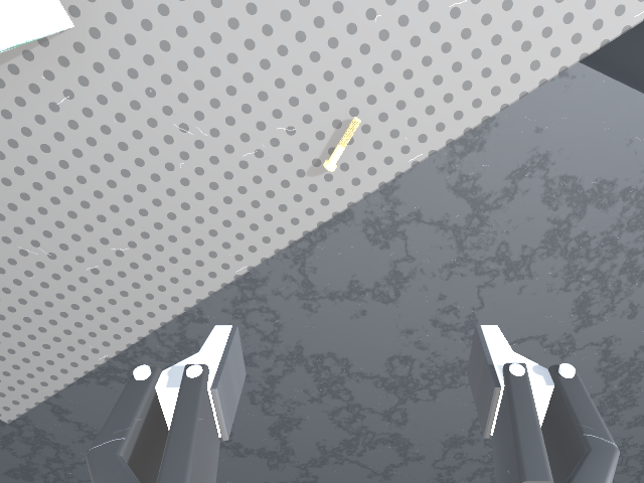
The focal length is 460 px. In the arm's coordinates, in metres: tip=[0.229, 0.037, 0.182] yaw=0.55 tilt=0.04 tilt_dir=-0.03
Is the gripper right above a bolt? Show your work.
Bolt: at (341, 145)
Spot straight below the gripper: (348, 140)
Offset right in the picture ≈ -0.005 m
Offset up in the picture ≈ -0.002 m
Picture right, in the arm's axes = (cos(yaw), sin(yaw)) = (cos(0.55), sin(0.55)) = (0.853, 0.523)
Picture up, in the arm's axes = (-sin(yaw), cos(yaw)) = (-0.523, 0.853)
Move = offset right · picture right + offset up · picture up = -0.005 · (0.853, 0.523) + (-0.002) · (-0.523, 0.853) = (-0.003, -0.004) m
Target = tip + move = (0.229, 0.037) + (-0.003, -0.004) = (0.226, 0.033) m
Distance to move = √((-0.003)² + (-0.004)²) = 0.005 m
Lined up (within 0.02 m)? 0.005 < 0.02, so yes
